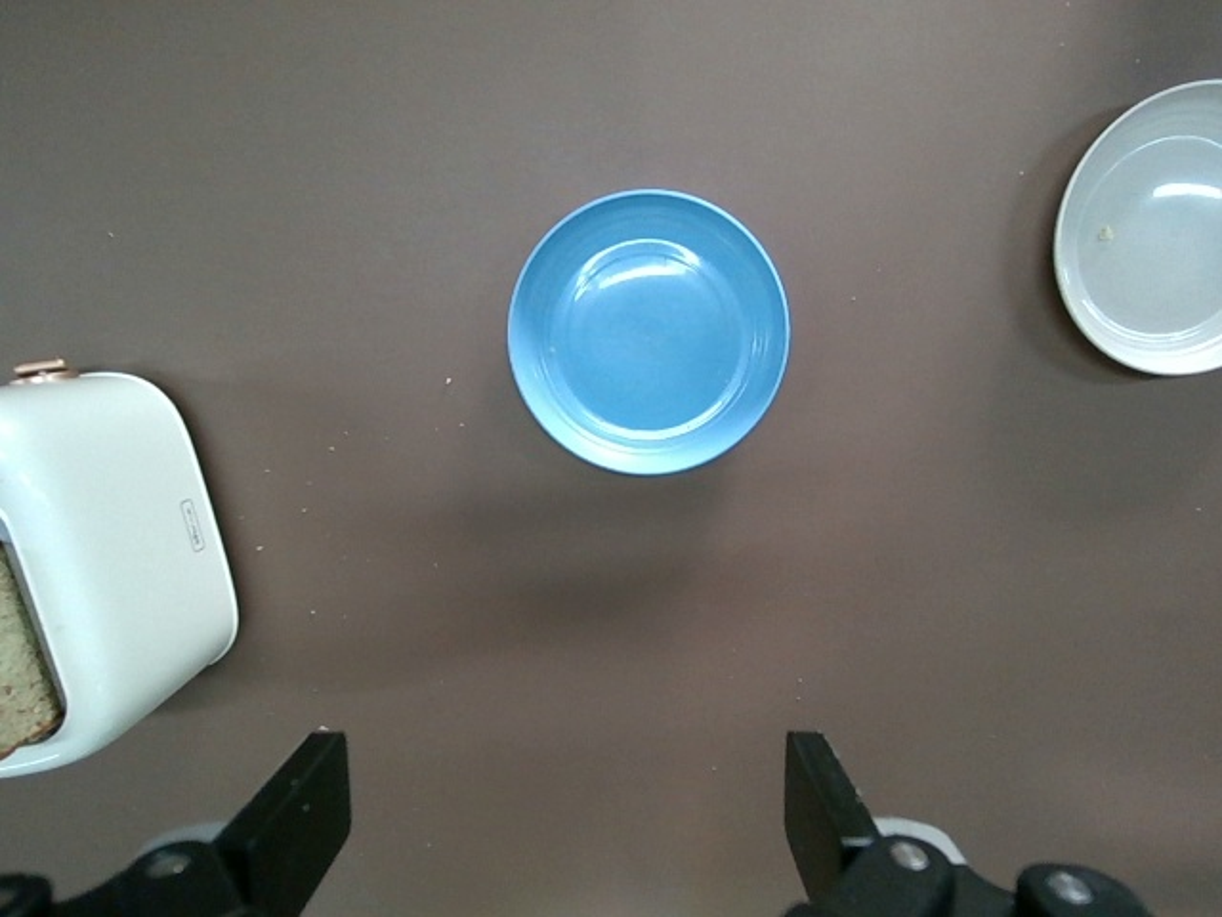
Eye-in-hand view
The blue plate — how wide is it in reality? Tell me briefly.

roughly 20 centimeters

